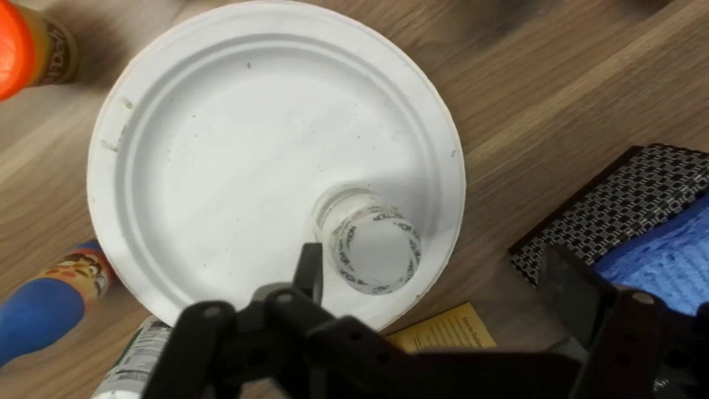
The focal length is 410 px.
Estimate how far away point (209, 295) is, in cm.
26.8
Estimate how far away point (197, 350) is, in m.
0.093
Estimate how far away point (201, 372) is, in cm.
8.6
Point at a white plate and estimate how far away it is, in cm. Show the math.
Pixel: (272, 106)
Opposite edges: (89, 159), (463, 168)
Size in the image = √((463 − 89)² + (168 − 159)²) = 374 px
Actual size ≈ 20.9 cm
Depth = focal length × actual size ÷ size in the image = 410 × 20.9 ÷ 374 = 22.9 cm
